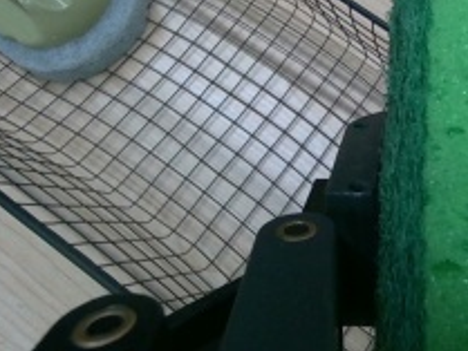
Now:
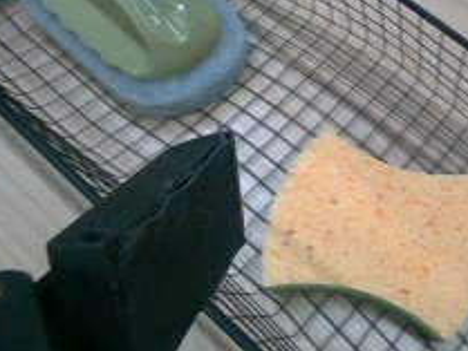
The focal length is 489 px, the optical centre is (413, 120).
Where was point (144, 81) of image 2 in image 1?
[40, 48]
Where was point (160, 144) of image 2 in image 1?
[70, 106]
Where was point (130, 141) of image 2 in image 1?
[42, 107]
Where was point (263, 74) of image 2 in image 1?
[164, 28]
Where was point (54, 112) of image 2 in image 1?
out of view
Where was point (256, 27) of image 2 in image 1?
out of view
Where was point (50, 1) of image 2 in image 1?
out of view
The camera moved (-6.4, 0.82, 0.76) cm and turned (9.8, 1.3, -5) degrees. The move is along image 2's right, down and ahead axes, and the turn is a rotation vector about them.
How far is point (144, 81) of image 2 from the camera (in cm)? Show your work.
In image 1: (40, 48)
Lens distortion: small
With the camera's turn undone = (40, 48) rotated by (-9.8, -1.3, 5) degrees = (32, 99)
Shift in x = 32 - 144 = -112 px
Pixels from centre = 32 - 413 = -381 px
Depth = (focal length · move right - pixels from centre · move ahead) / shift = (489 · (-6.4) - (-381) · 0.76) / (-112) = (-3129.6 - (-289.56)) / (-112) = -2840.04 / (-112) = 25.4 cm
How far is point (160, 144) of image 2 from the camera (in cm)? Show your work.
In image 1: (70, 106)
Lens distortion: small
With the camera's turn undone = (70, 106) rotated by (-9.8, -1.3, 5) degrees = (50, 159)
Shift in x = 50 - 160 = -110 px
Pixels from centre = 50 - 413 = -363 px
Depth = (focal length · move right - pixels from centre · move ahead) / shift = (489 · (-6.4) - (-363) · 0.76) / (-110) = (-3129.6 - (-275.88)) / (-110) = -2853.72 / (-110) = 25.9 cm
